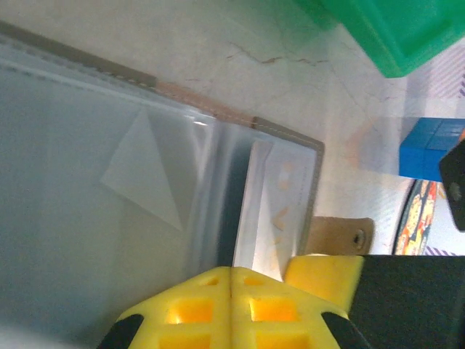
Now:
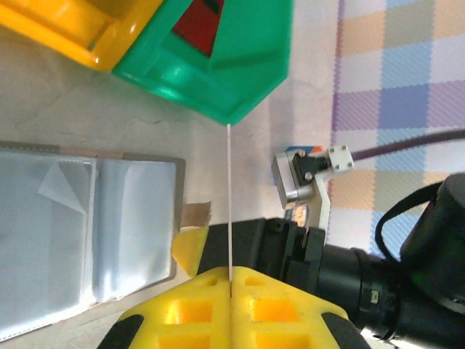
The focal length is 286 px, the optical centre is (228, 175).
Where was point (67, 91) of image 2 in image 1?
out of view
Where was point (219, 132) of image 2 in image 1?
[354, 90]
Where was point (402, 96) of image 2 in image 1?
out of view
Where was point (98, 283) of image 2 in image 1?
out of view
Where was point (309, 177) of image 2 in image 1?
out of view
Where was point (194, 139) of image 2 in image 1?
[320, 100]
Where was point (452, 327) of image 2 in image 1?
moved
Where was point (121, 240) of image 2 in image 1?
hidden
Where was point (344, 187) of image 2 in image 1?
hidden
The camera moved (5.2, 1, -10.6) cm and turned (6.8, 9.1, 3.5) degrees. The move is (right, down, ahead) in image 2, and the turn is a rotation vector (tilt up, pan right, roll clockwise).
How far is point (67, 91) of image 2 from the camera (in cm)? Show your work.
Match in image 1: out of view, so can't triangulate
Depth: about 17.0 cm
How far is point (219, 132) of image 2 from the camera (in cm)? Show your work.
Match in image 1: (354, 90)
Lens distortion: small
Without the rotation = (354, 90) rotated by (-6.8, -9.1, -3.5) degrees = (296, 124)
Parallax in x = 296 - 219 = 77 px
Pixels from centre = 296 - 228 = 68 px
Depth = (focal length * move right - pixels from centre * move ahead) / parallax = (286 * 5.2 - 68 * (-10.6)) / 77 = (1487.2 - (-720.8)) / 77 = 2208 / 77 = 28.7 cm
